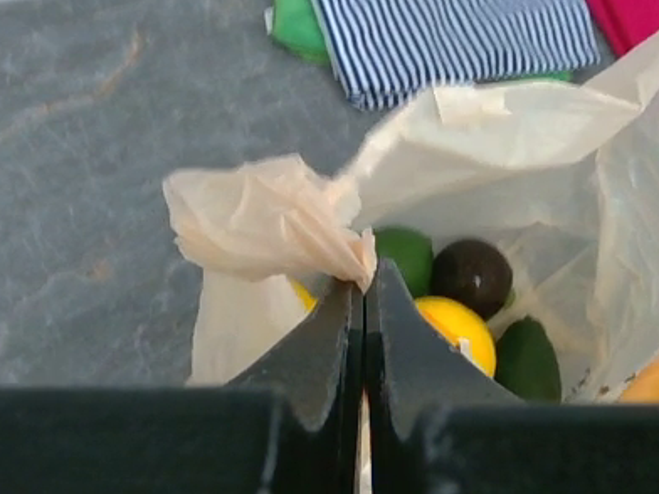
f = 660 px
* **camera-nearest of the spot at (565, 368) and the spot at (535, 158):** spot at (535, 158)
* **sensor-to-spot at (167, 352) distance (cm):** 49.2
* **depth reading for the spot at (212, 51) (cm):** 58.8
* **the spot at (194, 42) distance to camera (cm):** 58.7
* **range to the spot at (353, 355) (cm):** 9.8
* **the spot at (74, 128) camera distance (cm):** 54.0
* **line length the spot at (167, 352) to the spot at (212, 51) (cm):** 26.9
